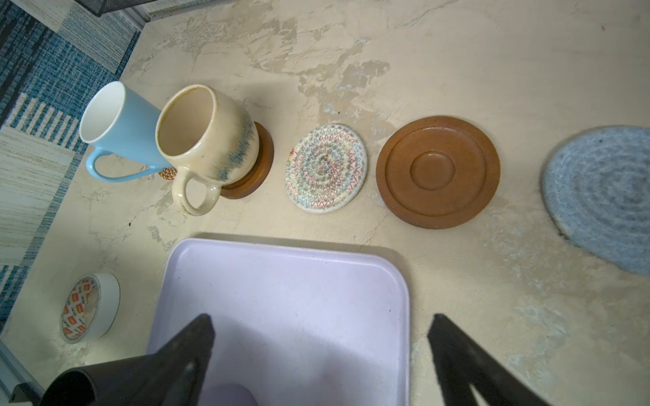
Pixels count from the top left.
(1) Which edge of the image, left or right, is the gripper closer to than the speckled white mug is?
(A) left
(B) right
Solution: B
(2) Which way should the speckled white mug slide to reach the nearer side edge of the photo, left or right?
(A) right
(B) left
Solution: B
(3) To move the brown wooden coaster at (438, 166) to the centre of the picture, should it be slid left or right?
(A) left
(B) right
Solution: A
